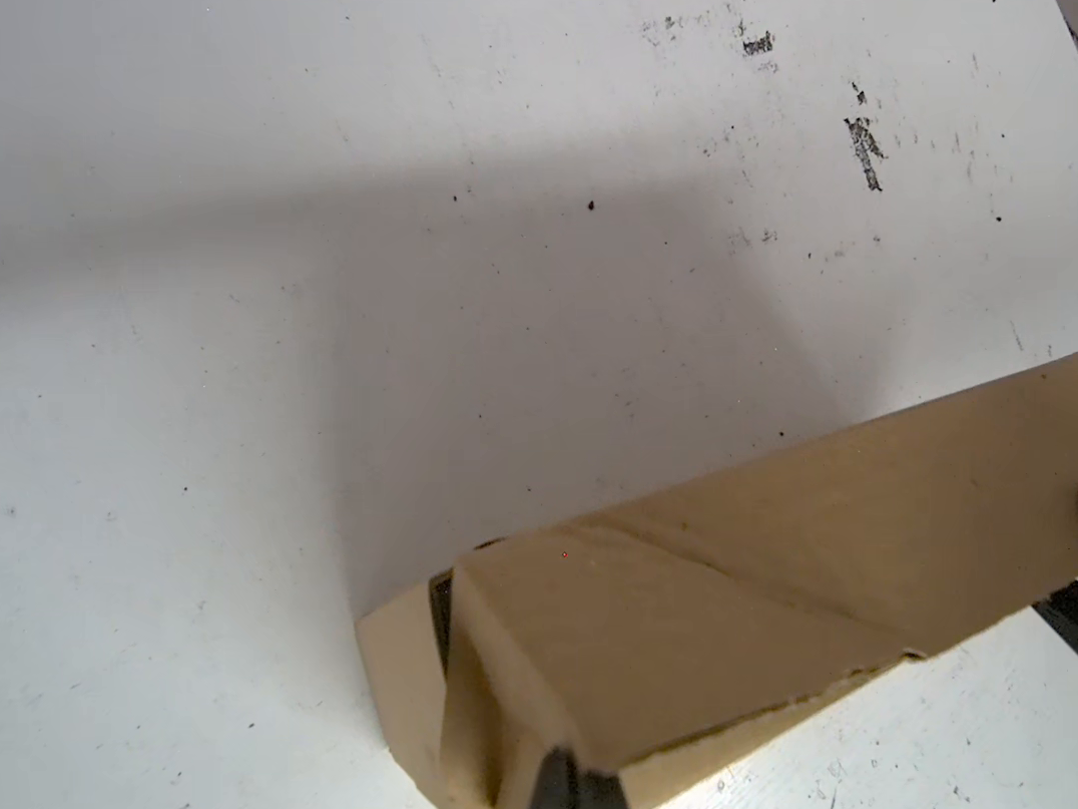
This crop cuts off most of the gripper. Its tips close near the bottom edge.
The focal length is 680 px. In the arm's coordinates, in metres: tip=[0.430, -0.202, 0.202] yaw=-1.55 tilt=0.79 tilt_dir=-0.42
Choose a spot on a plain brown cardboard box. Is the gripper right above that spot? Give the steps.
Plain brown cardboard box: pixel (907, 557)
Going straight down, the gripper lands at: (514, 750)
Error right in the image ≈ 0.087 m
Error up in the image ≈ 0.029 m
Image right, in the arm's axes = (cos(yaw), sin(yaw)) = (cos(-1.55), sin(-1.55)) = (0.021, -1.000)
Image up, in the arm's axes = (-sin(yaw), cos(yaw)) = (1.000, 0.021)
Move = error right · image right + error up · image up = 0.087 · (0.021, -1.000) + 0.029 · (1.000, 0.021) = (0.031, -0.086) m
Goal = tip + move = (0.430, -0.202) + (0.031, -0.086) = (0.461, -0.288) m
Distance to move = √(0.031² + (-0.086)²) = 0.091 m
Lined up (within 0.02 m)? 0.091 ≥ 0.02, so no
